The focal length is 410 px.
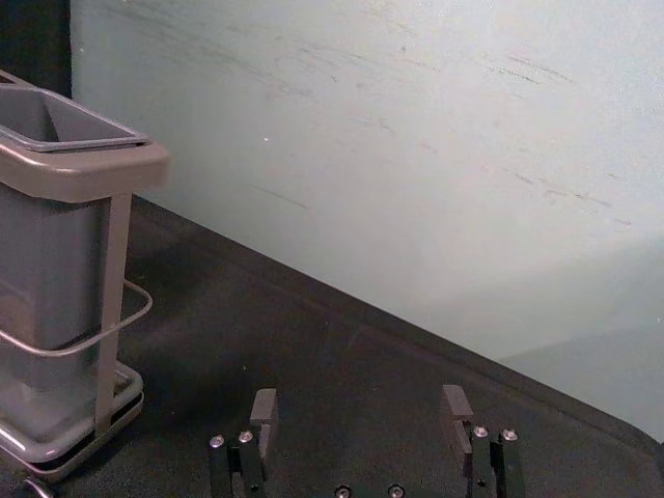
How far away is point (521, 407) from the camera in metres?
0.357

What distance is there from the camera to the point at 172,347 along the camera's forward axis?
0.302 metres

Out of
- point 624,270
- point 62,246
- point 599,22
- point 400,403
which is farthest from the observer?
point 624,270

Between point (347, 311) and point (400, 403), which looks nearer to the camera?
point (400, 403)

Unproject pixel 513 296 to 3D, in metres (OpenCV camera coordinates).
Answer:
(0.305, 0.078, 0.682)

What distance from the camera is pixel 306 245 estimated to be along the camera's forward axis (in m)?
0.770

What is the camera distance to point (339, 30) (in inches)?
24.47

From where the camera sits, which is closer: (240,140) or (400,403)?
(400,403)

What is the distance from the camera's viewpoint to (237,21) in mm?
664

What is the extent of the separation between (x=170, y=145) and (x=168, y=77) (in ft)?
0.405

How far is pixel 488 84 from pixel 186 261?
1.584 feet

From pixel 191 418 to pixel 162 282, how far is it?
143 mm

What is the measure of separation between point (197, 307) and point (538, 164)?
0.522 metres

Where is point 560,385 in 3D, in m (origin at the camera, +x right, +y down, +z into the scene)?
(0.405, 0.239, 0.715)

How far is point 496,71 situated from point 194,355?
0.547m

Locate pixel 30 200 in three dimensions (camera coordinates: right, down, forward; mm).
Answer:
(-106, -17, 143)

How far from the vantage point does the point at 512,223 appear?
64.2 cm

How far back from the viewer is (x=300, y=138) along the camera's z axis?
0.701m

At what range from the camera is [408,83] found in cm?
61.8

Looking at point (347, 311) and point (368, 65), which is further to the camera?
point (368, 65)

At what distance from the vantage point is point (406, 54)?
60.5 centimetres

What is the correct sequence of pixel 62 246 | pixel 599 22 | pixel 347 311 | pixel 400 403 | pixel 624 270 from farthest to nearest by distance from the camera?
pixel 624 270
pixel 599 22
pixel 347 311
pixel 400 403
pixel 62 246

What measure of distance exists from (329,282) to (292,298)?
0.390 metres
